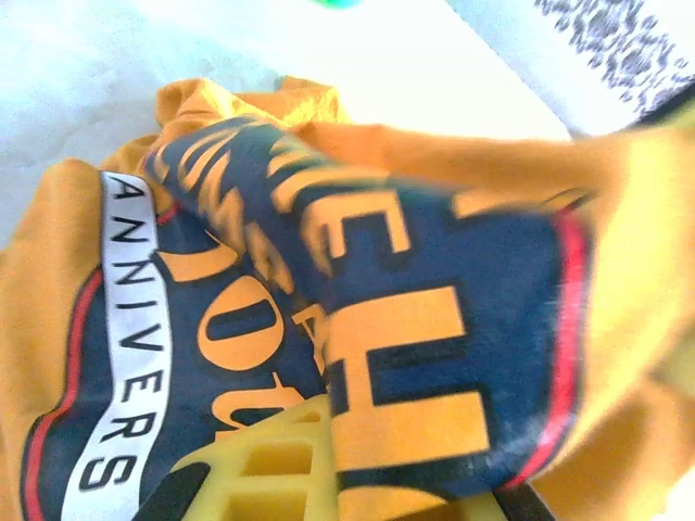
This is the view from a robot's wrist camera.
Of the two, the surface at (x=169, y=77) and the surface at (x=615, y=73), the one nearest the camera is the surface at (x=169, y=77).
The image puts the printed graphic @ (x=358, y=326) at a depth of 0.062 metres.
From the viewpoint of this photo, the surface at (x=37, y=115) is 0.194 metres away.
